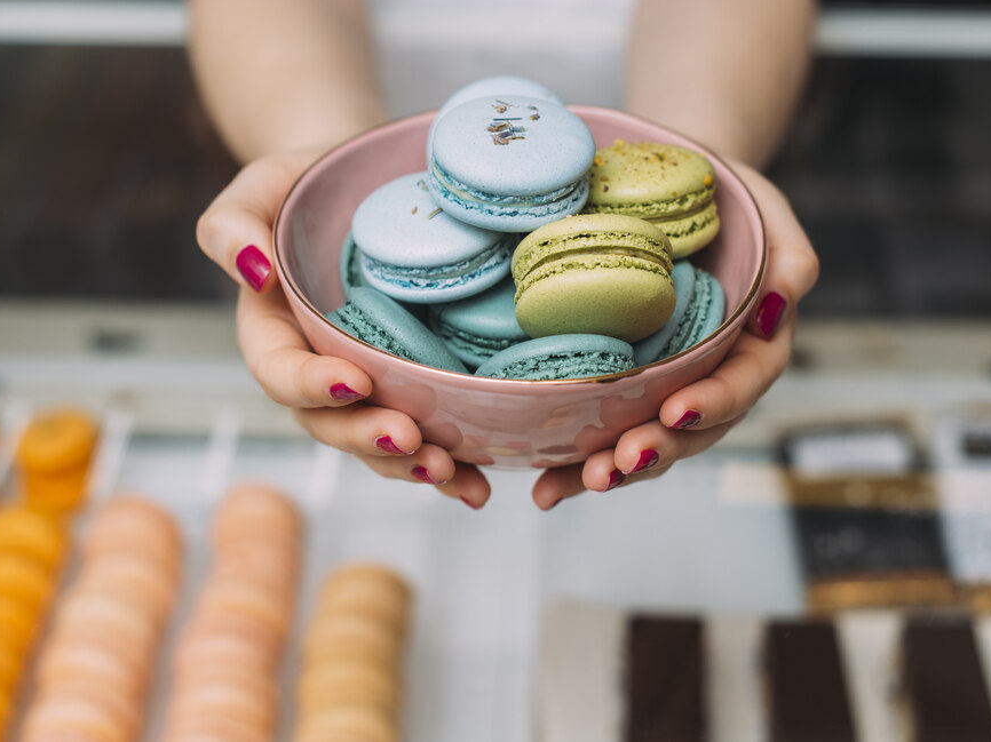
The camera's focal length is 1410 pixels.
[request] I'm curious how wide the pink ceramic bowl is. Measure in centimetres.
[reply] 12.8 centimeters.
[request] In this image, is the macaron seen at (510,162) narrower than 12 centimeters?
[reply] Yes.
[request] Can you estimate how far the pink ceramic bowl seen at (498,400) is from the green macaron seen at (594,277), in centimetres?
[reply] 4.6 centimeters.
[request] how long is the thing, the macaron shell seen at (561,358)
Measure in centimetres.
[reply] 4.4 centimeters.
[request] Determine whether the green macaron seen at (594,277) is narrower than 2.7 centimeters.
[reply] No.
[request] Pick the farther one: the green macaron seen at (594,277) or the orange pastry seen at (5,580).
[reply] The orange pastry.
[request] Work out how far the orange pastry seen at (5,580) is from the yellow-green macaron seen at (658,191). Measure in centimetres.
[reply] 37.9 centimeters.
